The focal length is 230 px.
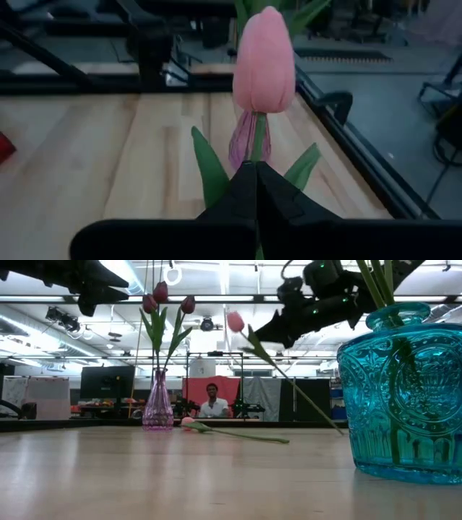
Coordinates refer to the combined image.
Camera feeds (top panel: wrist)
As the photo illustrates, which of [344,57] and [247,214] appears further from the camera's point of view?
[344,57]

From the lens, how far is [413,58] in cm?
354.6

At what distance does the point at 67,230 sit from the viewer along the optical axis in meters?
0.276

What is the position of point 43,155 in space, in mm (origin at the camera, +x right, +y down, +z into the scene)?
(-303, 40, 369)

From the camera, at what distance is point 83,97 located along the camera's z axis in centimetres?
51.2

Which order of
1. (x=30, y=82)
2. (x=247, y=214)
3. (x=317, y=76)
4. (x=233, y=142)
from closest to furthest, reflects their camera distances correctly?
(x=247, y=214) → (x=233, y=142) → (x=30, y=82) → (x=317, y=76)

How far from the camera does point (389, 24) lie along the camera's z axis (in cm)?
420.2

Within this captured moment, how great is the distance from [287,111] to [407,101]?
2562mm

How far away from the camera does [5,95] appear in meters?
0.496

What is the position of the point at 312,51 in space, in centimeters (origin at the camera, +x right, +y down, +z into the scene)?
(119.7, -119.8, 351.2)

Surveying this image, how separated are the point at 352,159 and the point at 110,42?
0.849 metres

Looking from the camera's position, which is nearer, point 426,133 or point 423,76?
point 426,133

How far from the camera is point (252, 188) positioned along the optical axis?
76mm

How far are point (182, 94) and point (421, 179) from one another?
1.741m

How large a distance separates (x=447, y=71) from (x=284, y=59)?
169.46 inches

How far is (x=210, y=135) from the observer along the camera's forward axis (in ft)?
1.438

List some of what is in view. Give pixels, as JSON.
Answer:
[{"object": "pale pink vase", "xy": [250, 144]}]

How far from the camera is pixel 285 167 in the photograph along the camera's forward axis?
387 millimetres
